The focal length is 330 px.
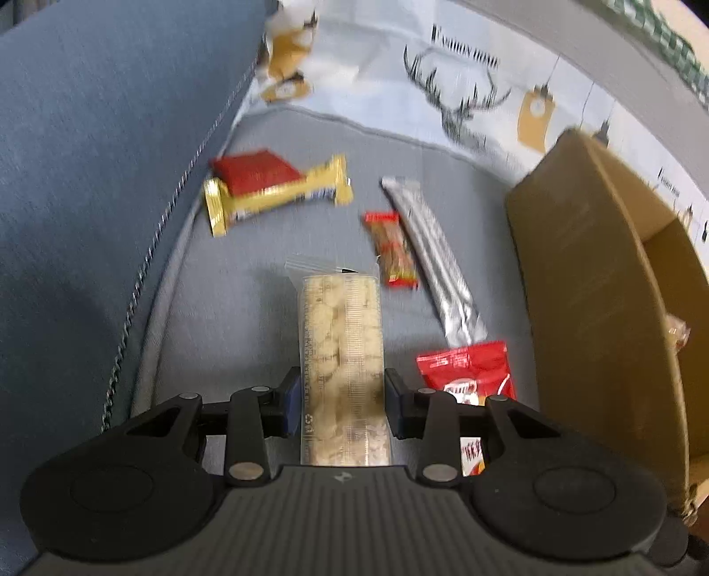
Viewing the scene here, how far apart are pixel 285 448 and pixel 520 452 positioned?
143 mm

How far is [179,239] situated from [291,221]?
0.289 feet

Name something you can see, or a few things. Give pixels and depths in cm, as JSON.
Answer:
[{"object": "silver stick pack", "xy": [438, 262], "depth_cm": 26.2}, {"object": "sofa backrest", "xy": [98, 177], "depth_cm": 10.1}, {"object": "red packet", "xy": [253, 171], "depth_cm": 23.0}, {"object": "small red candy", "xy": [391, 248], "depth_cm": 24.8}, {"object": "blue-grey sofa seat", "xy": [248, 284], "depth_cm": 21.8}, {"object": "yellow bar", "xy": [284, 195], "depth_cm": 22.8}]

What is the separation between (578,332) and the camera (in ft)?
0.699

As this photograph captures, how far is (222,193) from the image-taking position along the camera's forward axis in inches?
8.53

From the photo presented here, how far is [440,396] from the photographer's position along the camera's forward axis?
0.334ft

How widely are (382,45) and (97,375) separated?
1.594 feet

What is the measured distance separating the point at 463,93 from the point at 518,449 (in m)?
0.515

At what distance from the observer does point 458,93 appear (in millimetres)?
413

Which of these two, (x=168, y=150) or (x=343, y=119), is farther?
(x=343, y=119)

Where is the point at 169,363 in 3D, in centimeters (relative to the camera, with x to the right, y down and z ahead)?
(-10.8, 4.1, 17.9)

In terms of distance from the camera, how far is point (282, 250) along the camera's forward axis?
0.776ft

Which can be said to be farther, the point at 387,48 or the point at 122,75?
the point at 387,48

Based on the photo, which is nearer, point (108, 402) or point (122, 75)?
point (122, 75)

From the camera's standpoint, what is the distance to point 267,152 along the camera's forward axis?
0.850ft

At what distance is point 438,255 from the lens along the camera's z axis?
0.870 ft

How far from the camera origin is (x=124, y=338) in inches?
5.67

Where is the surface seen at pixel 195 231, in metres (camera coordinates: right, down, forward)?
(-0.112, -0.049, 0.227)
